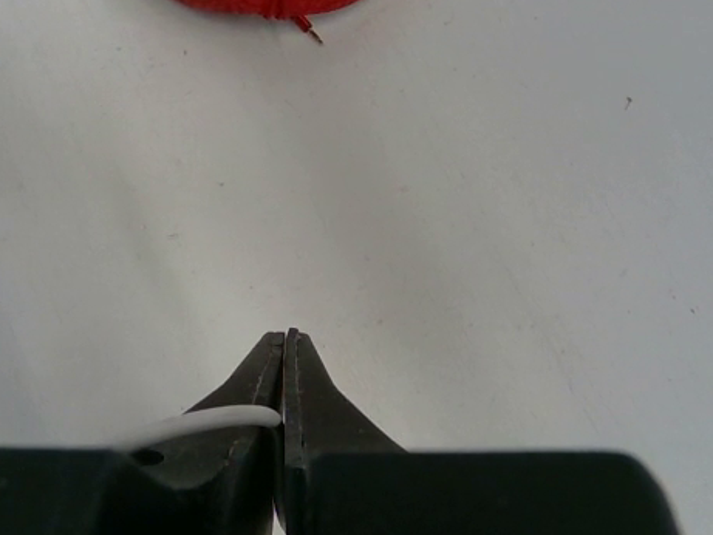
**Compute the norm of the vector from point (x=337, y=92) to point (x=583, y=274).
[1] 0.916 meters
[2] 0.555 meters
[3] 0.204 meters
[4] 0.336 meters**
3

**does point (x=347, y=271) sit further than 0.89 meters away from the lens
[1] No
[2] Yes**
1

**What's the z-distance of point (x=240, y=235) from the camera?
[1] 0.378 meters
[2] 0.224 meters**
1

**Looking at this photo, what's the depth of point (x=712, y=429)?
[1] 0.406 meters
[2] 0.256 meters**
1

**How far does point (x=583, y=274) lie from the point of view of this shot?
[1] 0.412 meters
[2] 0.260 meters
[3] 0.654 meters**
1

**How far from the camera would you say point (x=112, y=340) is?
[1] 0.613 meters
[2] 0.352 meters
[3] 0.202 meters
[4] 1.067 meters**
2

**Depth of point (x=337, y=92) from the viewer?
[1] 0.786 meters
[2] 1.509 meters
[3] 0.409 meters
[4] 0.213 meters**
3

